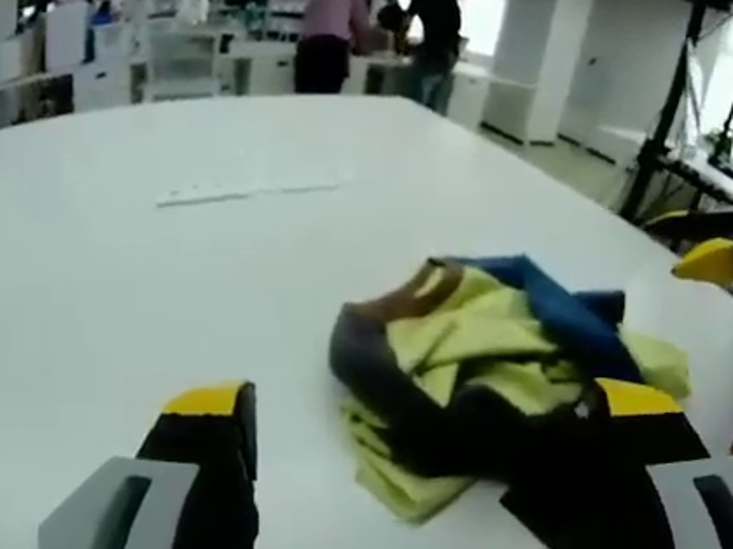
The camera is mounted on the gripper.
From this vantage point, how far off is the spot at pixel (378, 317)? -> The depth is 306mm.
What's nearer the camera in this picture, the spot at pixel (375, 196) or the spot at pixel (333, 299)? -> Looks like the spot at pixel (333, 299).
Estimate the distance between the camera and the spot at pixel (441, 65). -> It's roughly 2232mm from the lens.
